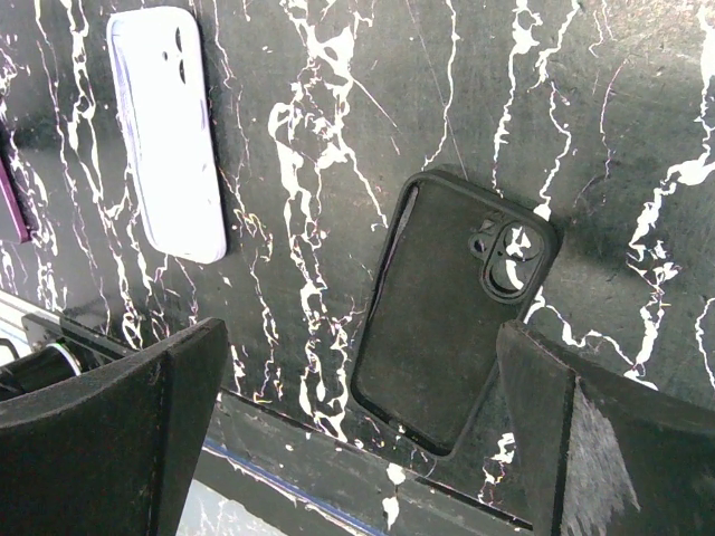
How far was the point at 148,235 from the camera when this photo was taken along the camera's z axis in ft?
1.170

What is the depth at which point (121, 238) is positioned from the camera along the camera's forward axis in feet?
1.304

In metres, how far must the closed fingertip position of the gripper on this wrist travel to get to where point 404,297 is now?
0.108

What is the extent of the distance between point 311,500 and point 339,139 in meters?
0.274

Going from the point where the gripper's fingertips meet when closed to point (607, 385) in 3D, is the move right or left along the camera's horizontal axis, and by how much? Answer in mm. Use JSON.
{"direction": "right", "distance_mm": 46}

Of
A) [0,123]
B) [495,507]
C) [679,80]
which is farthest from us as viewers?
[0,123]

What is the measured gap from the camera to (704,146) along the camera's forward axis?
0.164 m

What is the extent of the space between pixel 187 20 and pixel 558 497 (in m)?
0.295

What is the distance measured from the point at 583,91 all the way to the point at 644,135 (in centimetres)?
2.8

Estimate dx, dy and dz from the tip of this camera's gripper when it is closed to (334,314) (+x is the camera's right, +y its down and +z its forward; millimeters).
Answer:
(-14, 9, 143)

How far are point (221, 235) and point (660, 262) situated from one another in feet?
0.809

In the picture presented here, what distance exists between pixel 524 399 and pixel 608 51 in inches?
5.25

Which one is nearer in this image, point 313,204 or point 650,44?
point 650,44

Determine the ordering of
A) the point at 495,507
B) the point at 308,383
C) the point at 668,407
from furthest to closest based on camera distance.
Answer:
the point at 308,383 > the point at 495,507 > the point at 668,407

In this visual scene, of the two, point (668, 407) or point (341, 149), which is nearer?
point (668, 407)

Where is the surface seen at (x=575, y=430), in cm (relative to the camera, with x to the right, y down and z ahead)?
(4.1, 3.1, 8.8)

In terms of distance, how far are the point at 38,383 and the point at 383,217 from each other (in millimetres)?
408

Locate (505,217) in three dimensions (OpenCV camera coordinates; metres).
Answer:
(0.065, -0.022, 0.209)

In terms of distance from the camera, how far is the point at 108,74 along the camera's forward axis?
33.8 cm

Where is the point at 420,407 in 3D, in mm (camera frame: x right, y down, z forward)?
(36, 79, 273)

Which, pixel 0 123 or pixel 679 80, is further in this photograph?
pixel 0 123

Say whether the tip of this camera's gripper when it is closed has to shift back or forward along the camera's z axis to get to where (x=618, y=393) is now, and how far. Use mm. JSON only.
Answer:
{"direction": "back", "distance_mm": 65}

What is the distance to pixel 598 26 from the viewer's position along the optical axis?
0.171 m

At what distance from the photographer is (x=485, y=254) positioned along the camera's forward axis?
0.220m

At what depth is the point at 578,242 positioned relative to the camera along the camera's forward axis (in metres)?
0.199

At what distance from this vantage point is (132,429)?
0.096 metres

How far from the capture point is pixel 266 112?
10.66 inches
